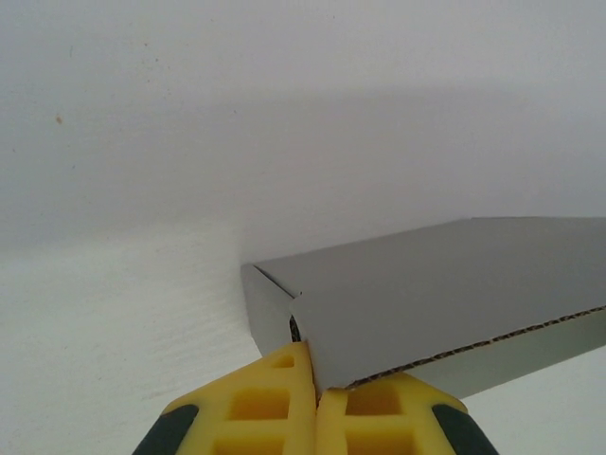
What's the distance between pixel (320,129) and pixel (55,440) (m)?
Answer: 0.207 m
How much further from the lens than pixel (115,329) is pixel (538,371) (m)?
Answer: 0.064 m
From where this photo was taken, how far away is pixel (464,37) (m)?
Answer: 0.258 m
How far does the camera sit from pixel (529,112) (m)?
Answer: 0.270 m
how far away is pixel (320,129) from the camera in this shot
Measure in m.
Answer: 0.220 m
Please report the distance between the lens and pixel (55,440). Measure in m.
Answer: 0.171 m
